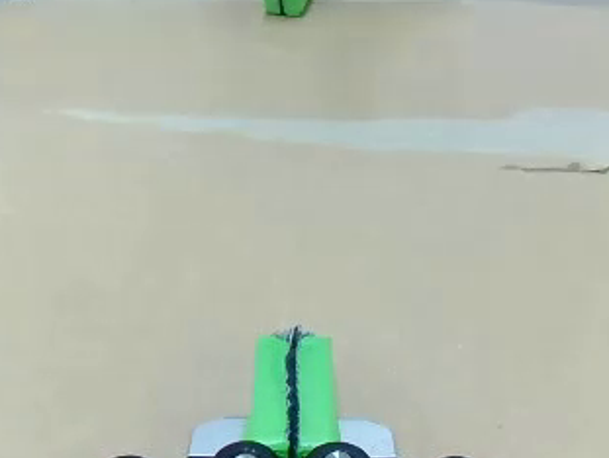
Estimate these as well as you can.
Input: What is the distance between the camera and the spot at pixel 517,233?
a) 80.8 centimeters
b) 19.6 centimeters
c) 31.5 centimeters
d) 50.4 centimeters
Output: b) 19.6 centimeters
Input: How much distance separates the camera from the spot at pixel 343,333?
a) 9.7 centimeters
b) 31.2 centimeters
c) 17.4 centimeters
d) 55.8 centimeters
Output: c) 17.4 centimeters
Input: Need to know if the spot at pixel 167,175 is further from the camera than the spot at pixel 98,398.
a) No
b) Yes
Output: b) Yes
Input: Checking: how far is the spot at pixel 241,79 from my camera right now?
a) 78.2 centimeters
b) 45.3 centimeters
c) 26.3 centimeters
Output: c) 26.3 centimeters
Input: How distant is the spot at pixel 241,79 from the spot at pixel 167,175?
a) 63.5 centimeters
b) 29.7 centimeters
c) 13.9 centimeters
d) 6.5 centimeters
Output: d) 6.5 centimeters
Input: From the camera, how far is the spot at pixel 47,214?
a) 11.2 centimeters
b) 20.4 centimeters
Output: b) 20.4 centimeters
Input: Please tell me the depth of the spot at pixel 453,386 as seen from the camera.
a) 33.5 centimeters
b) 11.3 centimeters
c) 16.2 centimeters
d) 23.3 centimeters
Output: c) 16.2 centimeters
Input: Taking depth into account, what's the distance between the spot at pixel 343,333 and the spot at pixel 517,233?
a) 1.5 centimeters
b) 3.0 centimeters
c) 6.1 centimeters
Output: c) 6.1 centimeters
